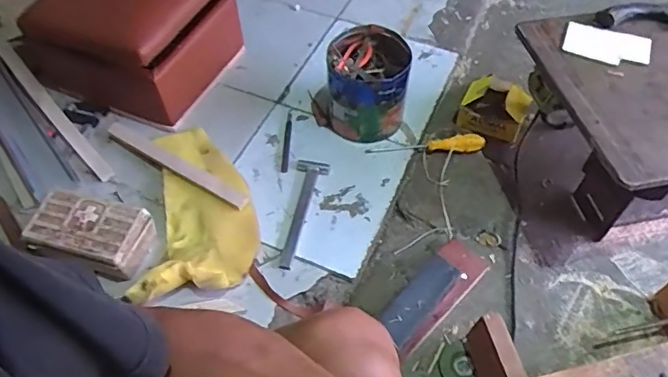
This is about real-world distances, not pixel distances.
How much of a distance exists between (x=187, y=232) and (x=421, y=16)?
0.739 meters

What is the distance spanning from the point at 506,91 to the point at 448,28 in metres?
0.310

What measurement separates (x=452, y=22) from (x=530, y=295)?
2.252 feet

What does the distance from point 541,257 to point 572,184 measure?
162 millimetres

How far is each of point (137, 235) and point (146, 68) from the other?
28.1 centimetres

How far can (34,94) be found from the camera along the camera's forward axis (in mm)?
981

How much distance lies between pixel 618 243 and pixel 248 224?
0.606 meters

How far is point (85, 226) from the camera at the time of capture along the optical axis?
78.0cm

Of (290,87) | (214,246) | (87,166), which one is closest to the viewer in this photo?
(214,246)

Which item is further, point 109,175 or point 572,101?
point 109,175

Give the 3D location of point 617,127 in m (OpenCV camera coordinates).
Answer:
(0.379, -0.082, 0.697)

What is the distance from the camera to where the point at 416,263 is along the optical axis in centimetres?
85.3

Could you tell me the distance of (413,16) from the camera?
121.6 centimetres

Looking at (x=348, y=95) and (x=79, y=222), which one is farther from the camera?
(x=348, y=95)

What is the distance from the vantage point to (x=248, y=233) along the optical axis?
822 mm

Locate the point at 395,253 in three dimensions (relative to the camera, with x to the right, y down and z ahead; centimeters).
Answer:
(10.1, 10.6, 85.9)

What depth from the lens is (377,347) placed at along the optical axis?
413mm

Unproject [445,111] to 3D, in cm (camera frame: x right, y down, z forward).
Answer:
(22.5, -15.5, 105.5)

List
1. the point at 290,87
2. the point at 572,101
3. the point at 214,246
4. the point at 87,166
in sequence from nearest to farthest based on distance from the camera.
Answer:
the point at 572,101 → the point at 214,246 → the point at 87,166 → the point at 290,87

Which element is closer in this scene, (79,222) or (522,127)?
(79,222)

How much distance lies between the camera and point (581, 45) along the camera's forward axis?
2.571ft

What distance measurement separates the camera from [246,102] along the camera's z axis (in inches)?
41.04

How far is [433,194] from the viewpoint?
0.926m
